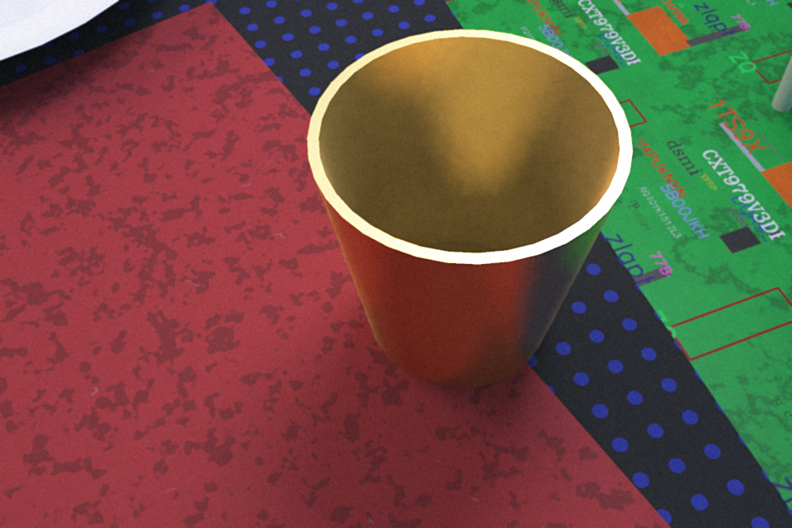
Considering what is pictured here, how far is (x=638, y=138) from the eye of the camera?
53.39 inches

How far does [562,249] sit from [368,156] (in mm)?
82

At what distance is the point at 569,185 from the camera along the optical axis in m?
0.281

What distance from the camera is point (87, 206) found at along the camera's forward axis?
1.143ft

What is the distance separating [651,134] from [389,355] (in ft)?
3.771

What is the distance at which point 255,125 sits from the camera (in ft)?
1.222

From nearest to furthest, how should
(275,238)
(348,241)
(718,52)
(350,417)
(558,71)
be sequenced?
(348,241) < (558,71) < (350,417) < (275,238) < (718,52)

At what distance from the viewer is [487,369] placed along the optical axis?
0.938ft

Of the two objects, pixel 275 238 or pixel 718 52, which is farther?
pixel 718 52

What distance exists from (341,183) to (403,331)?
48 mm

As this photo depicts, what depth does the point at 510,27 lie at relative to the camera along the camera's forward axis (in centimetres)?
151.3

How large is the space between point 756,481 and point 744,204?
1078mm

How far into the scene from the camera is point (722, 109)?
1.388m

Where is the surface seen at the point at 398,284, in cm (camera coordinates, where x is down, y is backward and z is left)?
(0.5, -24.2, -0.1)

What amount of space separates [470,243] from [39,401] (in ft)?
0.512

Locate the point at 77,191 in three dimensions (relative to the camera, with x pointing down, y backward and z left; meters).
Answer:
(-0.028, -0.353, 0.123)

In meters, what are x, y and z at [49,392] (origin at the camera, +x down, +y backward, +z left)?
(0.042, -0.301, 0.114)

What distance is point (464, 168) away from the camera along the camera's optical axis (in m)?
0.306

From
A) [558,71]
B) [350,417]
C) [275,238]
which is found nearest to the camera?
[558,71]

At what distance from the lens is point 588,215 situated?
23.0 cm

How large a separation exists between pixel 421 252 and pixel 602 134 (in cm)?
7.1

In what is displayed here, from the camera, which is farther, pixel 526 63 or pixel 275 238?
pixel 275 238

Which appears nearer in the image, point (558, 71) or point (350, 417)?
point (558, 71)
